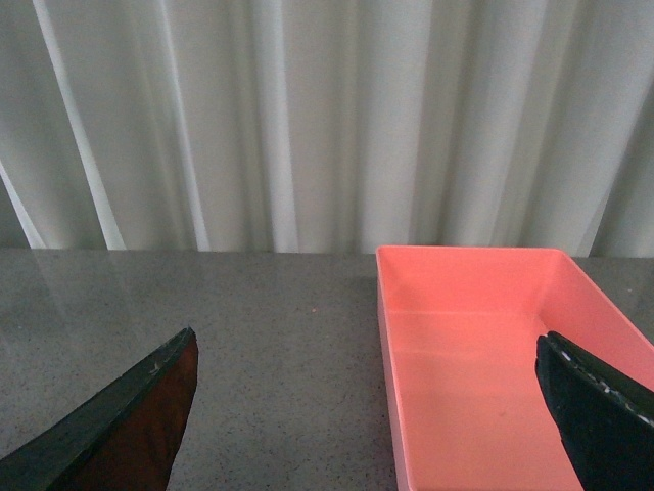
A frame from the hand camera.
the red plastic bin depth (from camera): 54.0 centimetres.
